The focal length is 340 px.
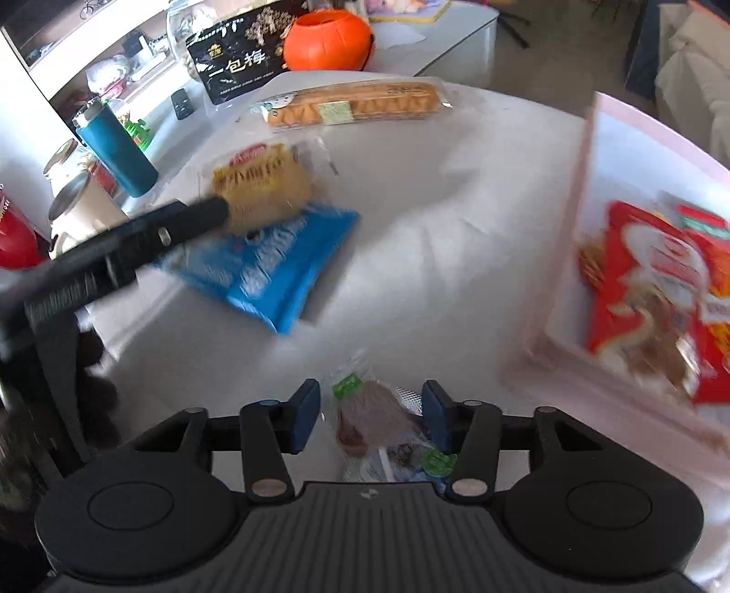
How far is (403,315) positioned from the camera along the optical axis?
191mm

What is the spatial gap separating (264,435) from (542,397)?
0.135 meters

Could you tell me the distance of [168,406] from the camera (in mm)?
186

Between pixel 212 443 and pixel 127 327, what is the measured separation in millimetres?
197

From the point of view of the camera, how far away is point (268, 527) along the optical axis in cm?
4.5

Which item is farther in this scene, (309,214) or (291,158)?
(309,214)

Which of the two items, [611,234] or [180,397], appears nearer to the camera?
[611,234]

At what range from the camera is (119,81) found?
1.042 m

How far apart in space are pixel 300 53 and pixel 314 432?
531 mm

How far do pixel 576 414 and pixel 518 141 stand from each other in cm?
21.1

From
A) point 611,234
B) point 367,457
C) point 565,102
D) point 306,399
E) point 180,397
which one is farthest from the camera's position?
point 565,102

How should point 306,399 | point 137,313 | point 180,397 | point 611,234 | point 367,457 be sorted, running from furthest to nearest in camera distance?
point 137,313
point 180,397
point 611,234
point 367,457
point 306,399

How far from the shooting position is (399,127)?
0.254 m

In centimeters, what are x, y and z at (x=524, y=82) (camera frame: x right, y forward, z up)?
(63.5, 107.6, 93.3)

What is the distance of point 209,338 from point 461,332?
6.07 inches

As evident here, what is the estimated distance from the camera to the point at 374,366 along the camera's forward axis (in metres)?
0.181

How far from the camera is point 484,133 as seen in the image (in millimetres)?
241

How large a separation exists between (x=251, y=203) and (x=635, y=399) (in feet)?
0.709

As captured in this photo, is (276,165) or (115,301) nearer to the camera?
(276,165)

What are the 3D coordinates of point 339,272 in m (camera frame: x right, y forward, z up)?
(-0.019, 0.207, 0.022)

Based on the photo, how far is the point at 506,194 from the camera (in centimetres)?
21.5

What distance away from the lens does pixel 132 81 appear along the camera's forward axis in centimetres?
108.2

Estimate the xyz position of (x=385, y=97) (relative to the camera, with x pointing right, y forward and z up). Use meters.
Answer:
(0.012, 0.238, 0.170)
